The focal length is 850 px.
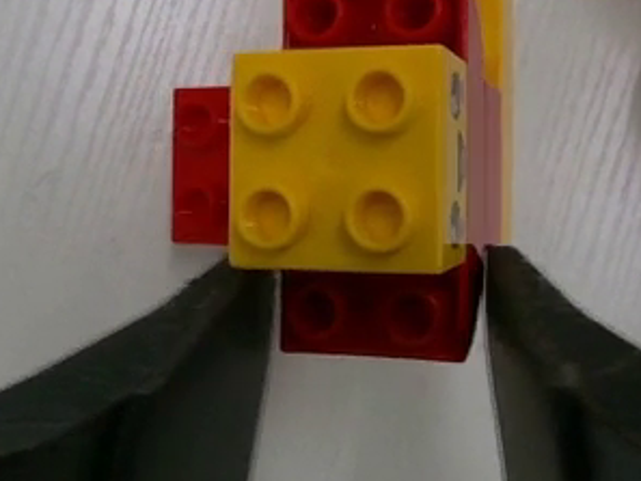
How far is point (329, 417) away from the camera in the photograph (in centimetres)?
19.5

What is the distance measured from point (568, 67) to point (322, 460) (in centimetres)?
11.0

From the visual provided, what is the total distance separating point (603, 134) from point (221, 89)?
0.10m

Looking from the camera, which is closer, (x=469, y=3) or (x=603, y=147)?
(x=469, y=3)

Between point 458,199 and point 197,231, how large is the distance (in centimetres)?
7.4

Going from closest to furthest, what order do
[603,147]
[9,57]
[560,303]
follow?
[560,303], [9,57], [603,147]

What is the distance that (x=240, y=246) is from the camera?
119mm

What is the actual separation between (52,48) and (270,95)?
0.272 feet

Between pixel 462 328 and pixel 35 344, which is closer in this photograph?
pixel 462 328

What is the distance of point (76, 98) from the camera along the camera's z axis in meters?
0.18

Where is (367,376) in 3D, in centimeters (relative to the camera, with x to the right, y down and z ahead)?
(1.1, 3.1, 19.6)

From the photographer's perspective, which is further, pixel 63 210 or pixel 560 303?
pixel 63 210

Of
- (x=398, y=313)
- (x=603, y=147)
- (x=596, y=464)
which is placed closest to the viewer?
(x=596, y=464)

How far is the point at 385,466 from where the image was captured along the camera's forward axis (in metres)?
0.20

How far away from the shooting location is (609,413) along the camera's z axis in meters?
0.07

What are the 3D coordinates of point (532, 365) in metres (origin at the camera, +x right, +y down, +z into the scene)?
(0.024, 0.014, 0.094)

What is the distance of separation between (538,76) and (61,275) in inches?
4.62

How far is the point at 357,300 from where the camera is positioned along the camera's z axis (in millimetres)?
130

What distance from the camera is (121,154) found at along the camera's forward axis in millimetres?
184

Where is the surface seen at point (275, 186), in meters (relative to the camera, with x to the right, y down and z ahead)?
(-0.006, -0.007, 0.114)

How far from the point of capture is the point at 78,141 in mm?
183

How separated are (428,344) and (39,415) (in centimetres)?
6.3

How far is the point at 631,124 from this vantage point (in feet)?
0.67
